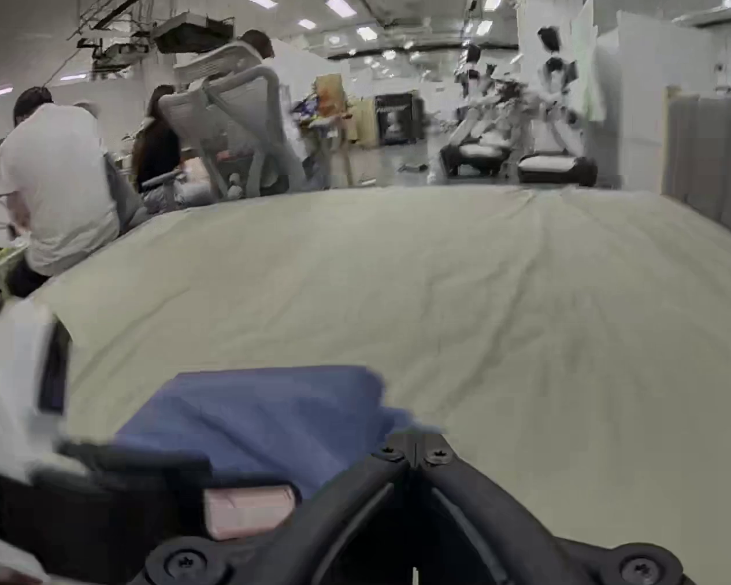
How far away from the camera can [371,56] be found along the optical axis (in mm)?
6273

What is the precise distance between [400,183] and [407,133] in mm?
3783

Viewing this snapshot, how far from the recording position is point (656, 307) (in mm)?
289

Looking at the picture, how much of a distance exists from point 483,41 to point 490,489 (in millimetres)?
8098

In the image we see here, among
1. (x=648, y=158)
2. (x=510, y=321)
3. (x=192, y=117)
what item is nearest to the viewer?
(x=510, y=321)

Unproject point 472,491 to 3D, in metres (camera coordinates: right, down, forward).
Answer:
(0.025, 0.050, 0.069)

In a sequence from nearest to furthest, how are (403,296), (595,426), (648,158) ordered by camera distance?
(595,426), (403,296), (648,158)

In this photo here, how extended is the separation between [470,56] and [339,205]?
10.590 ft

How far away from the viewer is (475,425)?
0.22 m

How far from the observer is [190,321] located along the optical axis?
42.2 centimetres

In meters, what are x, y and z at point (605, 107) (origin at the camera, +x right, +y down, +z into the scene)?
(2.215, -1.805, 2.225)

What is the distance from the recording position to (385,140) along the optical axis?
662.5 cm

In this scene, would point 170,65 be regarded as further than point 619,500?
Yes

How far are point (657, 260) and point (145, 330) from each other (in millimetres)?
792

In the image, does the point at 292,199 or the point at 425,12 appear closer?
the point at 292,199

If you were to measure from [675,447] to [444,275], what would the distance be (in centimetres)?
34.1

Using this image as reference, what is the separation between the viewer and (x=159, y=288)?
0.54 m

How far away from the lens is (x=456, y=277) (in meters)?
0.42

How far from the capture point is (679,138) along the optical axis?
1.873ft

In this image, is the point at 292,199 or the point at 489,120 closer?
the point at 292,199

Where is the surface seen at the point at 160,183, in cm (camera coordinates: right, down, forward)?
(-112.6, -56.5, 151.7)

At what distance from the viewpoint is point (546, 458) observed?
18.4 centimetres

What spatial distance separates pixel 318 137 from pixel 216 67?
56.6cm
